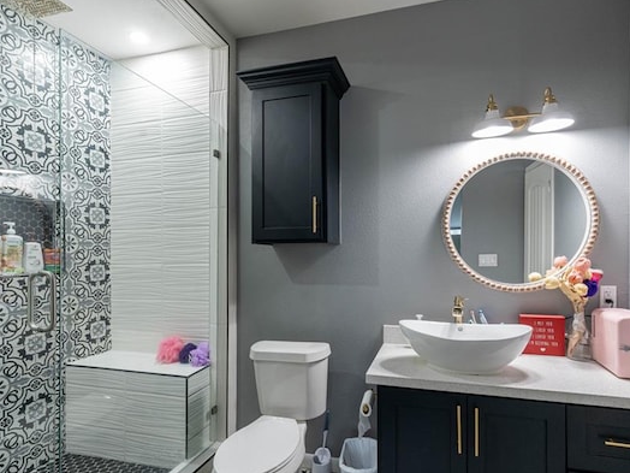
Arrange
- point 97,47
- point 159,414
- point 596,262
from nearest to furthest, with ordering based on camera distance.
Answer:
point 596,262 → point 159,414 → point 97,47

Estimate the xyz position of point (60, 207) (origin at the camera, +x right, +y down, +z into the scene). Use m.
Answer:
(-1.24, -0.14, 1.78)

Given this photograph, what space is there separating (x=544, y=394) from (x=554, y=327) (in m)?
0.54

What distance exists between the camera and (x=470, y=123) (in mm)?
1821

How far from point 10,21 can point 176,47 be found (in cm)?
81

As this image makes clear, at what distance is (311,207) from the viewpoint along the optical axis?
6.00 ft

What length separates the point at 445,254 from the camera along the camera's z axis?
1.84 m

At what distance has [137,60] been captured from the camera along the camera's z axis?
2.47m

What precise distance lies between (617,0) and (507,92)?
2.04 feet

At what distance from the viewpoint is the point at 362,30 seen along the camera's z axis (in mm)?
2040

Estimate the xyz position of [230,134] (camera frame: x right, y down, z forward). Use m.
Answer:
(-0.53, -0.65, 2.25)

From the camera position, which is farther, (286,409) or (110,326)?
(110,326)

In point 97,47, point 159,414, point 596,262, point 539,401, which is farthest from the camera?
point 97,47

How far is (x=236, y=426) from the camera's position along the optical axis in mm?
2208

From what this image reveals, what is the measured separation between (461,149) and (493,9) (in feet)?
2.51

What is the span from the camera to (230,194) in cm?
223

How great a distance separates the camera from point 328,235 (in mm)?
1865

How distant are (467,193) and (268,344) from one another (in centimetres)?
136

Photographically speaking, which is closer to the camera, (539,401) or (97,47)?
(539,401)

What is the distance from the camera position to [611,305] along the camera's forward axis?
157 cm

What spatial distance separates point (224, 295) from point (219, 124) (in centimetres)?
107

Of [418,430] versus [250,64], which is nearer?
[418,430]

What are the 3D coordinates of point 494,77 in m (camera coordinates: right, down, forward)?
(0.95, -0.84, 1.79)
